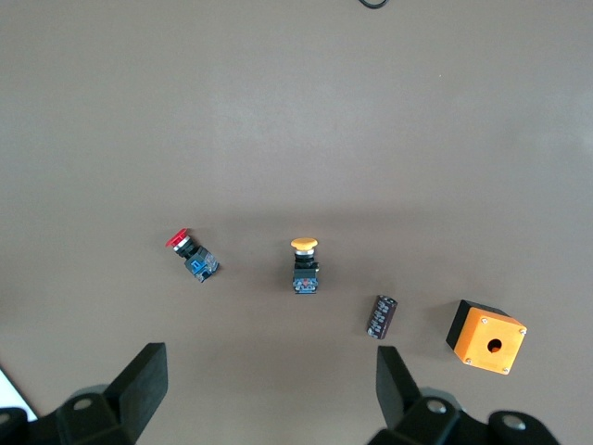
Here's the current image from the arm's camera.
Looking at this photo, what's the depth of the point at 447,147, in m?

0.520 metres

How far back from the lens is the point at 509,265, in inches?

21.7 inches

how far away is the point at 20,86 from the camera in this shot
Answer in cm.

50.8 centimetres

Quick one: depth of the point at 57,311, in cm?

56.6 centimetres

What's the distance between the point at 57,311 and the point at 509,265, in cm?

71.3 centimetres

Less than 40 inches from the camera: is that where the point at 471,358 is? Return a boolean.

true

